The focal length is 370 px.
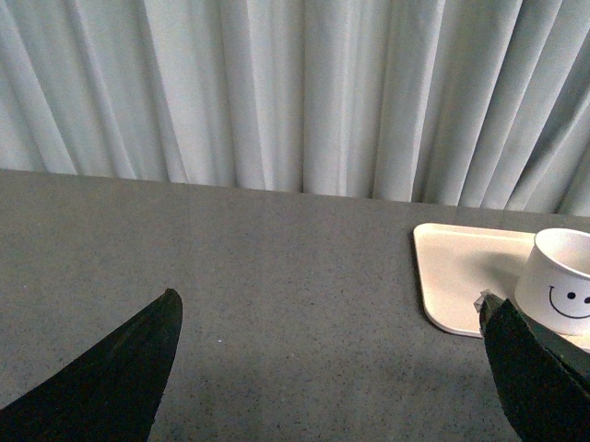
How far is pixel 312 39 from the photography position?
0.543 m

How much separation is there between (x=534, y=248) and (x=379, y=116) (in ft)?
1.071

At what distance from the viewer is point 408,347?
38.5cm

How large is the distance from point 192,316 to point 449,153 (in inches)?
18.90

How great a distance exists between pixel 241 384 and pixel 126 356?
0.298 metres

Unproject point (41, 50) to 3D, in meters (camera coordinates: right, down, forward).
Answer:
(-0.428, -0.298, 0.616)

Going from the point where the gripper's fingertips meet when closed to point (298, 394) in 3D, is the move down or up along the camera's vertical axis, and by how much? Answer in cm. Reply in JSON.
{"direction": "down", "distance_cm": 13.4}

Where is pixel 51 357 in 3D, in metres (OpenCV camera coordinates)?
(-0.247, 0.133, 0.369)

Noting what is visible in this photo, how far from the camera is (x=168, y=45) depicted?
56.6 cm

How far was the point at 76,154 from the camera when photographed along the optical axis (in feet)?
2.416

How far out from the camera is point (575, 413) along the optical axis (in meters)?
0.069

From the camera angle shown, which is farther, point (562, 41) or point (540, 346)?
point (562, 41)

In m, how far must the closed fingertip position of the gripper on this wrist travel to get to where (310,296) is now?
0.355

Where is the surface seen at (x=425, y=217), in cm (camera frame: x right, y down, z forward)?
(22.4, -1.5, 63.0)

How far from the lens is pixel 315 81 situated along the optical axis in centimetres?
57.6

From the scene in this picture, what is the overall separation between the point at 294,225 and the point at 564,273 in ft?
1.202

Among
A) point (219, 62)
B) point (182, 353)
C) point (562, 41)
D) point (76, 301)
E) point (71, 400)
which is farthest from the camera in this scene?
point (219, 62)

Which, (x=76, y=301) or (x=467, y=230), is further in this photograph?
(x=467, y=230)

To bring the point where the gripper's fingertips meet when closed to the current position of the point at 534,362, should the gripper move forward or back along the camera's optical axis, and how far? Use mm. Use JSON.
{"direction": "back", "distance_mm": 23}

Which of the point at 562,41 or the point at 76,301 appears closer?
the point at 76,301

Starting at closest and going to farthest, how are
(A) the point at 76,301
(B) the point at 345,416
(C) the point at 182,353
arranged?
(B) the point at 345,416
(C) the point at 182,353
(A) the point at 76,301

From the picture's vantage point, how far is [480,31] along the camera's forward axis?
500 millimetres

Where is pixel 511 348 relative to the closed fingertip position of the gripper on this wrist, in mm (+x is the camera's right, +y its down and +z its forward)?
(42, 7, -16)

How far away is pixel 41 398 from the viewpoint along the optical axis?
0.062 meters

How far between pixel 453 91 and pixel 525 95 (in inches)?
3.96

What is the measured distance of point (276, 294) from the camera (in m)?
0.455

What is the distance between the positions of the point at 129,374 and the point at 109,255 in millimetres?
505
